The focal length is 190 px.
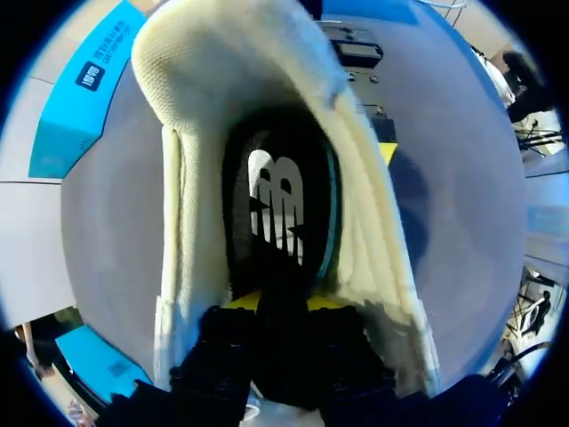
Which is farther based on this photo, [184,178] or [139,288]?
[139,288]

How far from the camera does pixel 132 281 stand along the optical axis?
0.16 m

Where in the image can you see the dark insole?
(280, 213)

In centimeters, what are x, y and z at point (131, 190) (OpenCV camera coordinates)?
(-17.1, -3.0, 15.9)

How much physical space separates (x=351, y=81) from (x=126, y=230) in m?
0.25

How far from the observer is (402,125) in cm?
11.6

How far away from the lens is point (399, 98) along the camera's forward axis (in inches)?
4.49

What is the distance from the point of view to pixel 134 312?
16.8 cm

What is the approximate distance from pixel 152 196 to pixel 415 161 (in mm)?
237

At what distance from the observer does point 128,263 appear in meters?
0.16

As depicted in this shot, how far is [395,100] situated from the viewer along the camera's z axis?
0.377ft

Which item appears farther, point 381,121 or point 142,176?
point 142,176

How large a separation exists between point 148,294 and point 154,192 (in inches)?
4.47

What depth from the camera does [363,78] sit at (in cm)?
7.3

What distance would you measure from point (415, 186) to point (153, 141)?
24.8 cm

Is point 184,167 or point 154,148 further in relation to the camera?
point 154,148

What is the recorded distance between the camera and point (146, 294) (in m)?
0.16

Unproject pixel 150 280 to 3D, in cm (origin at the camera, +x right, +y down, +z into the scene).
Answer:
(-14.2, 6.8, 15.8)
